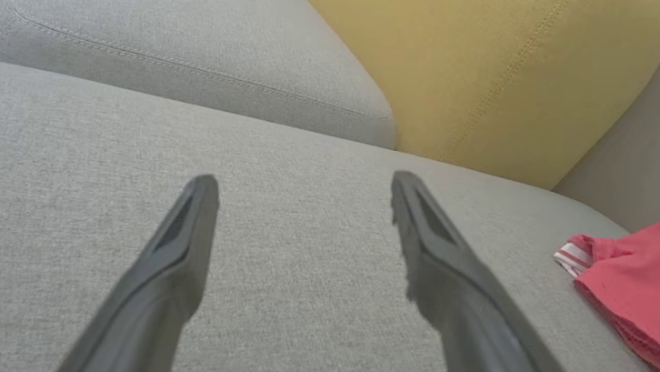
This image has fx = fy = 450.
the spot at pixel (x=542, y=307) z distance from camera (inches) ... 12.8
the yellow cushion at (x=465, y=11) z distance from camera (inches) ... 26.1
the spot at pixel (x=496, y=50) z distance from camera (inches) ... 24.3
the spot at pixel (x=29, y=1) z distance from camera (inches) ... 16.7
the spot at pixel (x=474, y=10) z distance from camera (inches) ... 25.6
